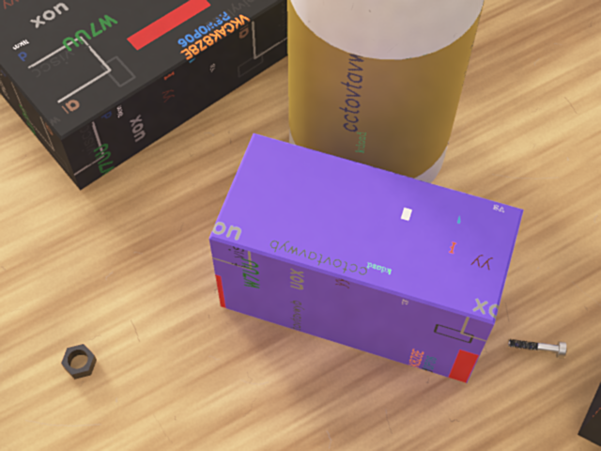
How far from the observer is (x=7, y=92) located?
36.0cm

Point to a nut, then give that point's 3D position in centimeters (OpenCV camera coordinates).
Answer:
[74,353], at (-7.5, 4.3, 32.6)

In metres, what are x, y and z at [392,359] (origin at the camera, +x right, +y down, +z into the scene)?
(0.031, 0.044, 0.326)

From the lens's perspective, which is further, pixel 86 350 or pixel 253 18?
pixel 253 18

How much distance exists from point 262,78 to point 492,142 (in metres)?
0.092

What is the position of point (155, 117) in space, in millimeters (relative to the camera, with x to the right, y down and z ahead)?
(-53, -39, 356)

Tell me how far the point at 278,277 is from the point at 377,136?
56mm

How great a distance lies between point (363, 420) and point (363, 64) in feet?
0.378

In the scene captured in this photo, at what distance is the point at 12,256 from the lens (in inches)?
13.59

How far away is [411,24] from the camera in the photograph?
0.871 ft

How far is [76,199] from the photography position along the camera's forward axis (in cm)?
35.6

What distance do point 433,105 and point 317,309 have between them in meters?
0.073

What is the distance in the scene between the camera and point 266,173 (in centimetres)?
30.1

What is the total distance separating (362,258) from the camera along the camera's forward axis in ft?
0.943

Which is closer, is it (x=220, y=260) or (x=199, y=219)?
(x=220, y=260)

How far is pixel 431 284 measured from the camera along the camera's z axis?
11.17 inches

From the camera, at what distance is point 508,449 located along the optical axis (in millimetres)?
314

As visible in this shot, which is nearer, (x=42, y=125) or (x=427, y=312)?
(x=427, y=312)

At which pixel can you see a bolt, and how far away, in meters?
(540, 347), 0.326 meters
